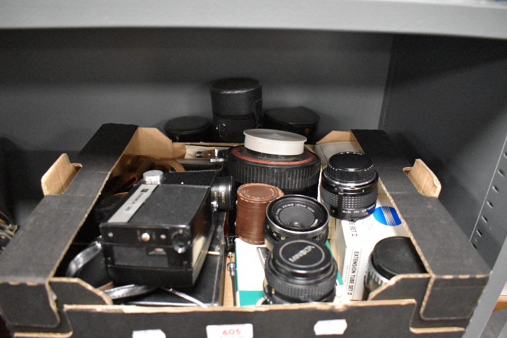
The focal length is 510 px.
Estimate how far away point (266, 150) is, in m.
0.582
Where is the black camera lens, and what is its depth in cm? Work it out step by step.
Position in the image: (299, 272)
Endpoints: (265, 277), (337, 267)
Apparent size = √((337 − 265)² + (277 − 267)²) = 73 px
Actual size ≈ 6.4 cm
Depth = focal length × actual size / apparent size = 510 × 6.4 / 73 = 44.7 cm
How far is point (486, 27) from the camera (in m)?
0.399
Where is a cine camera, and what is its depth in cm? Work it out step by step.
Position in the image: (164, 228)
Endpoints: (111, 278), (229, 176)
Apparent size = √((229 − 111)² + (278 − 176)²) = 156 px
Actual size ≈ 14.1 cm
Depth = focal length × actual size / apparent size = 510 × 14.1 / 156 = 46.1 cm
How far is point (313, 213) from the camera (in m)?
0.531
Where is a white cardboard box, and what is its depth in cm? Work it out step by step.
Position in the image: (364, 243)
Endpoints: (346, 294), (388, 198)
Apparent size = √((388 − 346)² + (294 − 198)²) = 105 px
Actual size ≈ 10.8 cm
Depth = focal length × actual size / apparent size = 510 × 10.8 / 105 = 52.5 cm
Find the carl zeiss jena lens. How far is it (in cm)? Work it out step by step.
Position in the image: (295, 220)
Endpoints: (265, 223), (328, 216)
Apparent size = √((328 − 265)² + (223 − 216)²) = 63 px
Actual size ≈ 6.5 cm
Depth = focal length × actual size / apparent size = 510 × 6.5 / 63 = 52.6 cm
